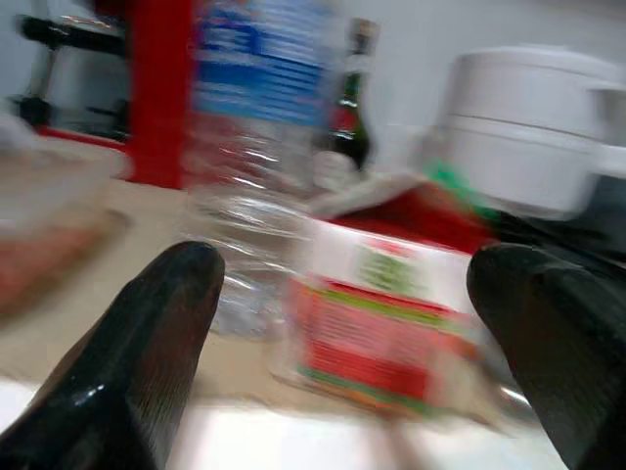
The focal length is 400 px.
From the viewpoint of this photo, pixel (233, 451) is 124 millimeters away.
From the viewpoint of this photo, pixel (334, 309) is 141 millimeters away.
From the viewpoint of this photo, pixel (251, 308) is 177 millimeters away.
